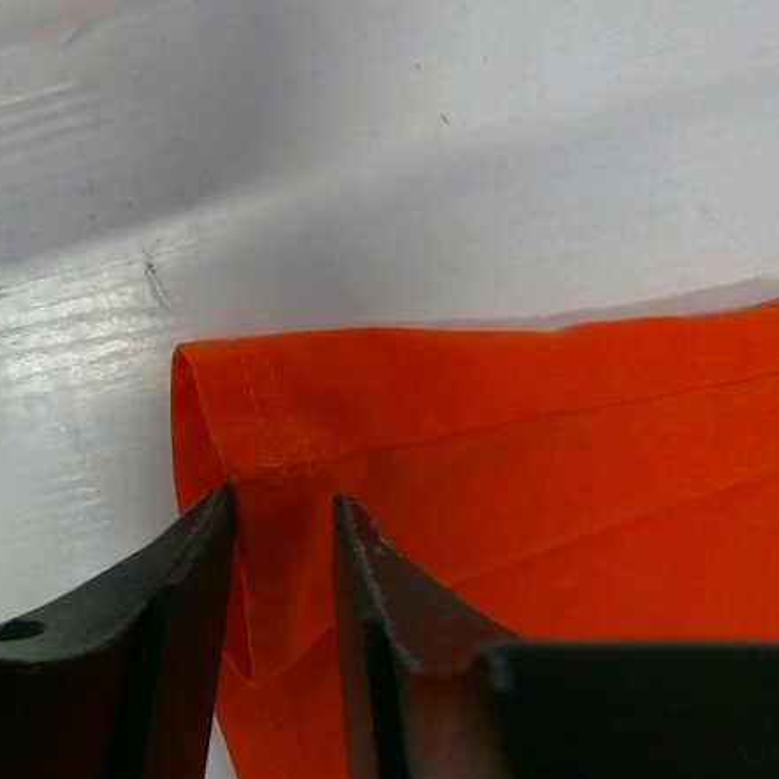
Q: Is the orange cloth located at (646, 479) to the gripper's left or to its right?
A: right
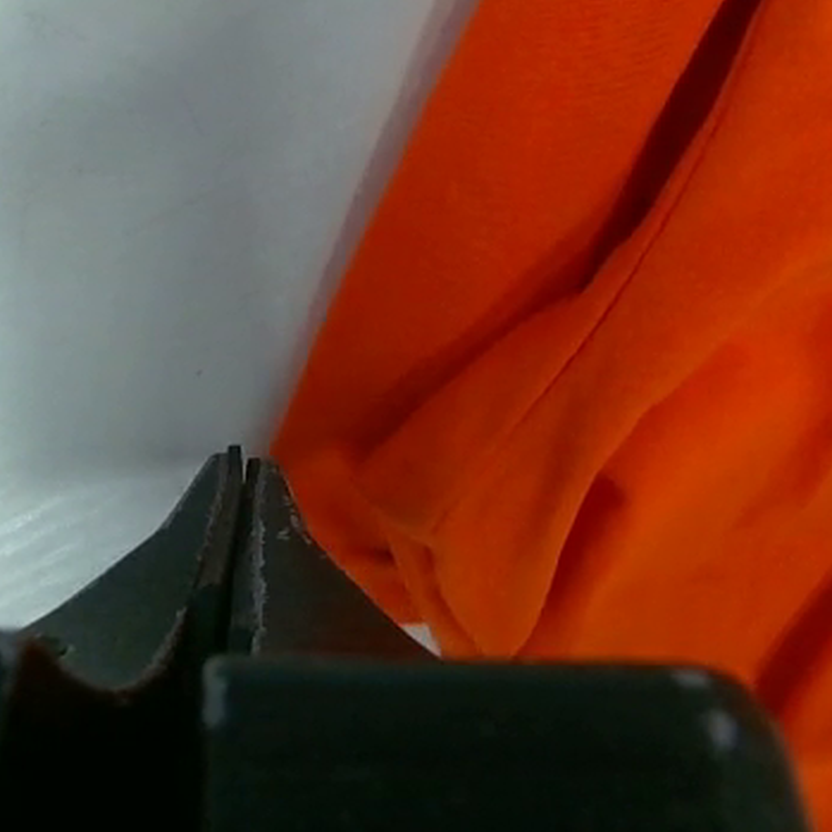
Q: Is the cloth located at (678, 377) to the gripper's left or to its right?
A: right
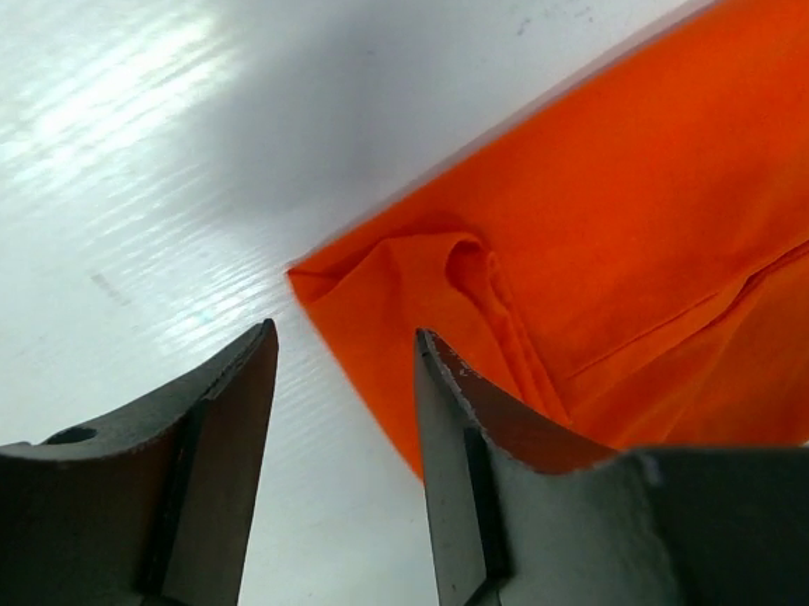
Q: Is the orange cloth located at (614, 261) to the gripper's left or to its right?
A: right
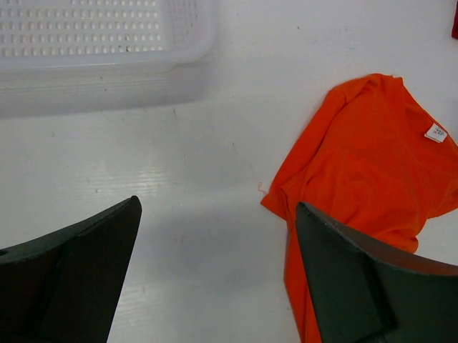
Q: Is the white basket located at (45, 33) to the gripper's left or to its right?
A: left
